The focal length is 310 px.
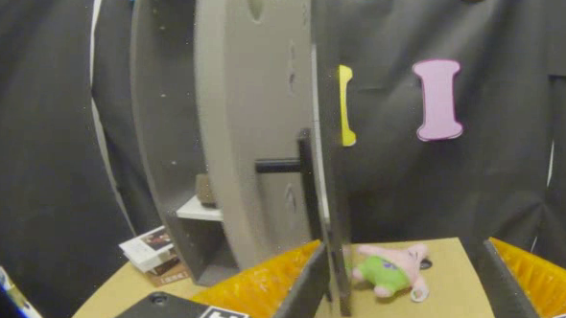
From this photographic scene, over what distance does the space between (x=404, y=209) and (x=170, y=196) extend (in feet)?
2.649

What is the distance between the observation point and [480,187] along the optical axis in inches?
37.44

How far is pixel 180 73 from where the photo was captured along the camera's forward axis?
0.705m

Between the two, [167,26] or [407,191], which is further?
[407,191]

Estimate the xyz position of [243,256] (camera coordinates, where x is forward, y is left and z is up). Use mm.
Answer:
(191, 30, -71)

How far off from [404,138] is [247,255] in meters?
0.906

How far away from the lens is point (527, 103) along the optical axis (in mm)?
789

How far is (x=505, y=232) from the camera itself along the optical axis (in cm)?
96.7

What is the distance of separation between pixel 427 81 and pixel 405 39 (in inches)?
7.05

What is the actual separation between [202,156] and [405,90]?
67.2 centimetres

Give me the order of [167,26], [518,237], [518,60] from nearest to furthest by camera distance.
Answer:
[167,26]
[518,60]
[518,237]

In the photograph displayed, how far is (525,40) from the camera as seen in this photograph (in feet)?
2.379

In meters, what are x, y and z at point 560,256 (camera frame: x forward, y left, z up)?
(0.734, -0.942, -0.469)

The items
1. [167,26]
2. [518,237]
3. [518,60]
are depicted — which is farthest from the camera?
[518,237]

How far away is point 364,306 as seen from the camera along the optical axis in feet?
2.284

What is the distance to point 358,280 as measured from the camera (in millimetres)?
769

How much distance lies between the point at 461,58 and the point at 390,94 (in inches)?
11.01

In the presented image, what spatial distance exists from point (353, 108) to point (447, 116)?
0.320 m

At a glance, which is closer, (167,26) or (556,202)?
(167,26)

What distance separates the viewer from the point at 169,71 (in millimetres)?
656

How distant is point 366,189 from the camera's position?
1.069m

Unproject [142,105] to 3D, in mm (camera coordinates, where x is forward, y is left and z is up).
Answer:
(578, 301, 107)

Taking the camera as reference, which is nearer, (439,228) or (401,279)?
(401,279)
